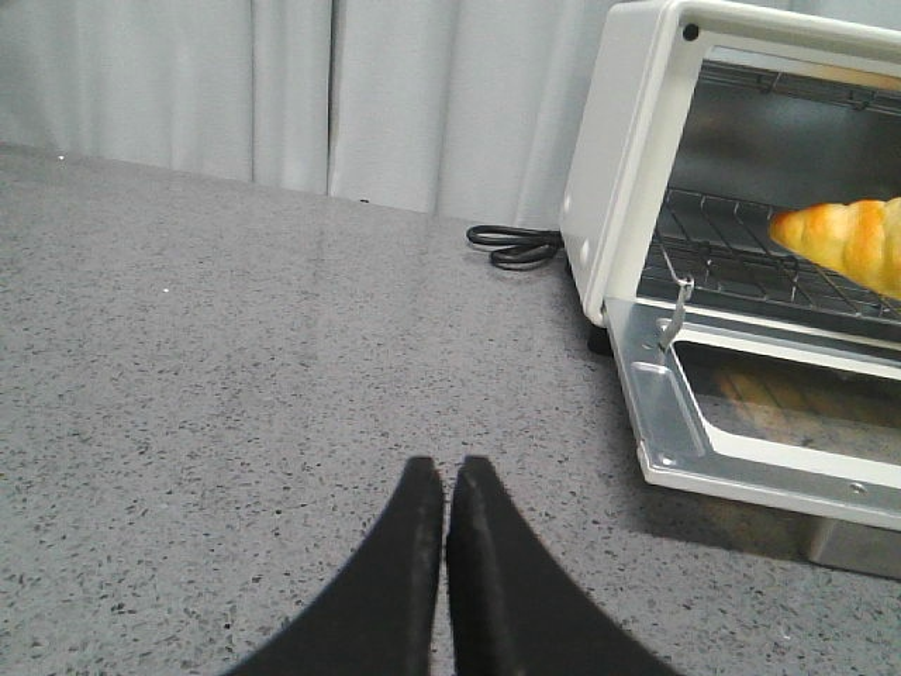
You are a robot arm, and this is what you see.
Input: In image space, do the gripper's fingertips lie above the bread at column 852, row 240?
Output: No.
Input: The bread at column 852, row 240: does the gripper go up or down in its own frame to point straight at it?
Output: Down.
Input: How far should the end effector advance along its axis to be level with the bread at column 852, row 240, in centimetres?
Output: Roughly 26.3 centimetres.
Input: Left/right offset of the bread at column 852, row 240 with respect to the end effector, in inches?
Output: Right by 8.6 inches.
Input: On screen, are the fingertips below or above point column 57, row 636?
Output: Above.
